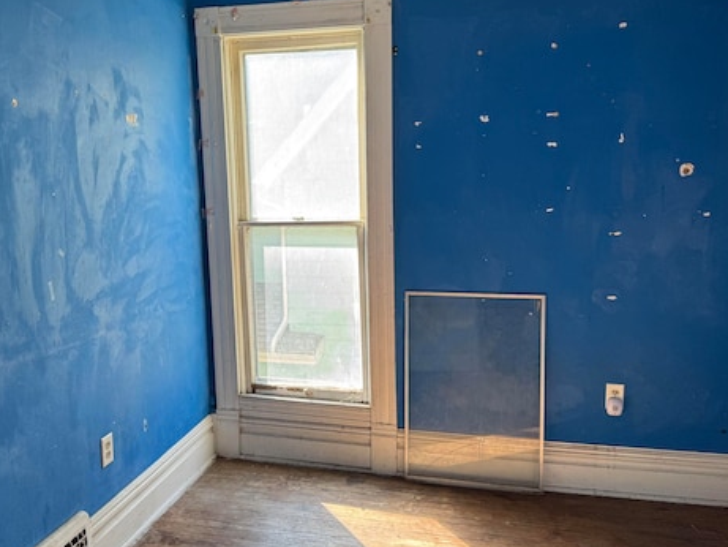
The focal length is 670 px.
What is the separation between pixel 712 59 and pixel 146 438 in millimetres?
2576

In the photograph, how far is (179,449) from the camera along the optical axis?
2813 mm

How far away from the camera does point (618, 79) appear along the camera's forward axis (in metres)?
2.61

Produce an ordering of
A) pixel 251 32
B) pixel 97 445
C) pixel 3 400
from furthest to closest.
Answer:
pixel 251 32 → pixel 97 445 → pixel 3 400

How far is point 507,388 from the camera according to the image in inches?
113

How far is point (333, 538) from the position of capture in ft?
8.20

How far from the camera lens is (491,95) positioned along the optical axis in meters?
2.70

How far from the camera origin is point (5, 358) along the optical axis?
181cm

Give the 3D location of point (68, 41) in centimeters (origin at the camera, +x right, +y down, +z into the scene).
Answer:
(-94, -74, 204)

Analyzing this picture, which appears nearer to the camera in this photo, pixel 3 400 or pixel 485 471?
pixel 3 400

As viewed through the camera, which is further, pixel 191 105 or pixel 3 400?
pixel 191 105

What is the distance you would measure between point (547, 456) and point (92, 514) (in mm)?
1811

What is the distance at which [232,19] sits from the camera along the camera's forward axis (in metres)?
2.82

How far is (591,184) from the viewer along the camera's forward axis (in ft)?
8.81

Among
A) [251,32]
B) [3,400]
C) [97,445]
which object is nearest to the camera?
[3,400]

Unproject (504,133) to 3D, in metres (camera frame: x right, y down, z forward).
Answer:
(0.56, -0.56, 2.72)

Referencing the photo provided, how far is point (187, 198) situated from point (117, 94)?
63cm

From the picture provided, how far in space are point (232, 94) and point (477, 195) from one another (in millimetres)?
1165

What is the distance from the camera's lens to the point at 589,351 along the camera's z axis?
2.79 meters

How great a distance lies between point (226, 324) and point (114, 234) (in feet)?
2.87

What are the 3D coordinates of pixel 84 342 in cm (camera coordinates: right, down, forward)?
(-93, 23, 216)

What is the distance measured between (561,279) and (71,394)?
6.25ft

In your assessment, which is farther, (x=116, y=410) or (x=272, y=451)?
(x=272, y=451)
